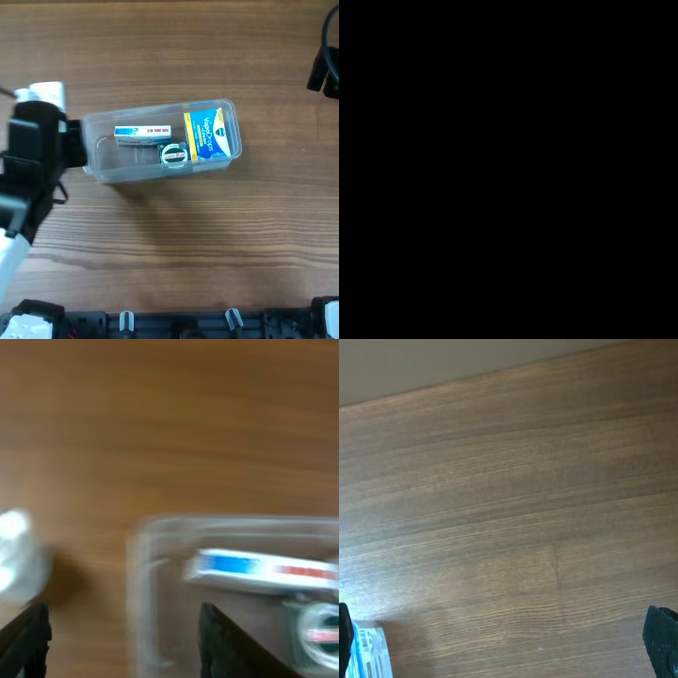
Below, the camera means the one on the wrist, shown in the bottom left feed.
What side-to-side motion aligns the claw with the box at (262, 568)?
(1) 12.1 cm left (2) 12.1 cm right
2
